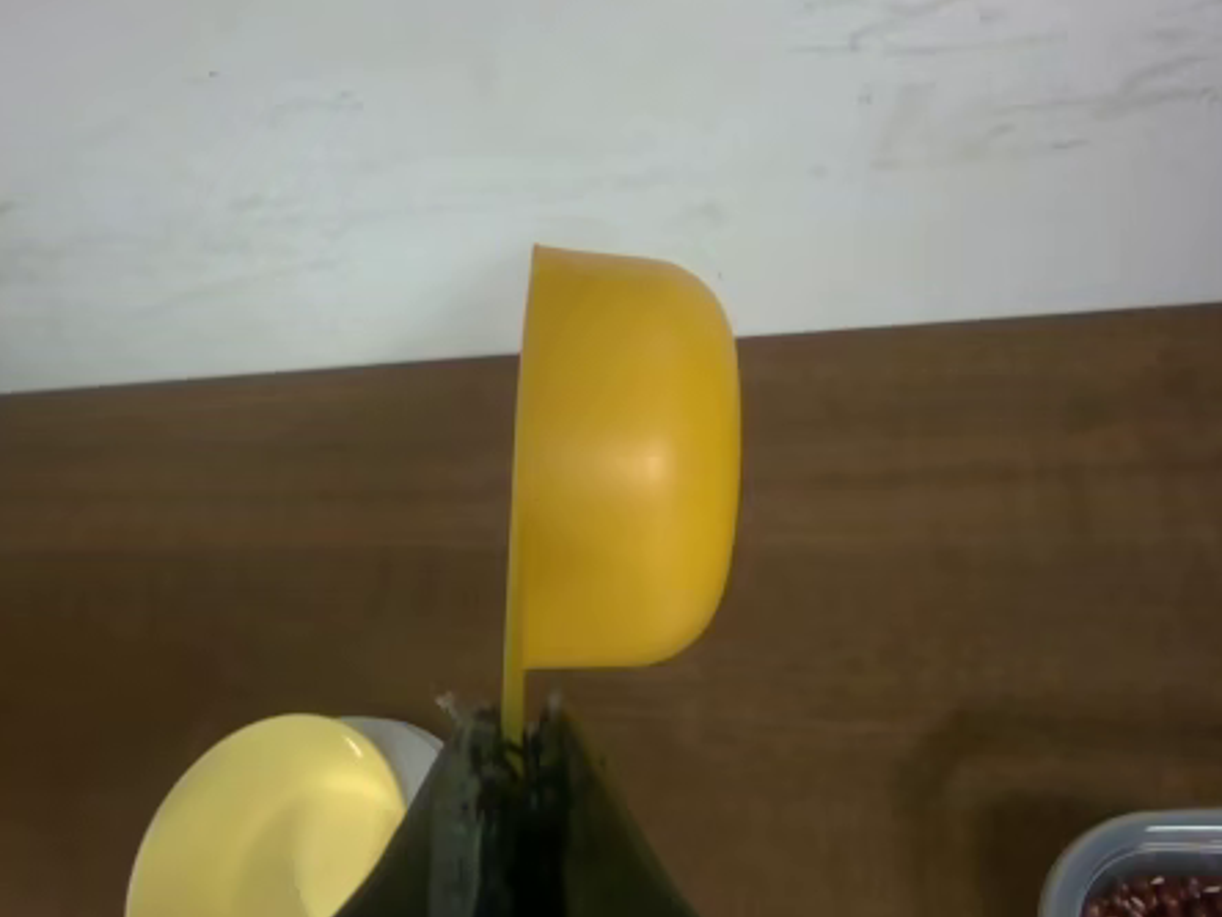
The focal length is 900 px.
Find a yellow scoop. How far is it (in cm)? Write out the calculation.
Position in the image: (628, 406)
Edges: (615, 665), (637, 260)
Size in pixels = sqrt((637 - 615)^2 + (665 - 260)^2) = 406 px
Physical size ≈ 5.0 cm
Depth = focal length * physical size / size in pixels = 900 * 5.0 / 406 = 11.1 cm
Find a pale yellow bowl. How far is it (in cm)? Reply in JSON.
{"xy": [279, 813], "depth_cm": 39.8}
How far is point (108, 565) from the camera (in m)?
0.588
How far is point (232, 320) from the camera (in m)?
0.627
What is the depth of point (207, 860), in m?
0.379
